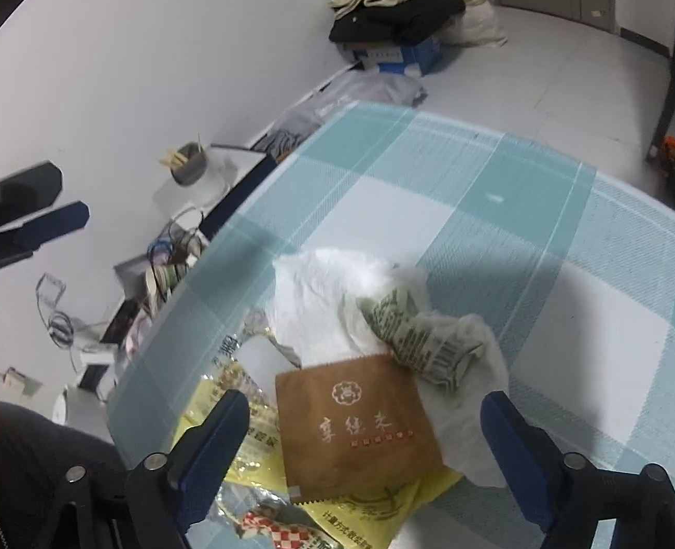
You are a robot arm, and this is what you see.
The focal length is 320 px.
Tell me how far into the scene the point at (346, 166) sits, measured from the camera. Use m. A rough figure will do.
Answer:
It's 0.23 m away.
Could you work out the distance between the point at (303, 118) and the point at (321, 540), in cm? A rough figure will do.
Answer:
Approximately 99 cm.
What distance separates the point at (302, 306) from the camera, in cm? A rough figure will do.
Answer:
Its depth is about 15 cm.
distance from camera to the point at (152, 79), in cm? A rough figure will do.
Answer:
That's 68 cm.
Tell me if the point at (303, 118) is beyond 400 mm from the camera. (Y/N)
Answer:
Y.
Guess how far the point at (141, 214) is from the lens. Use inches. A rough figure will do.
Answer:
Around 34 in.
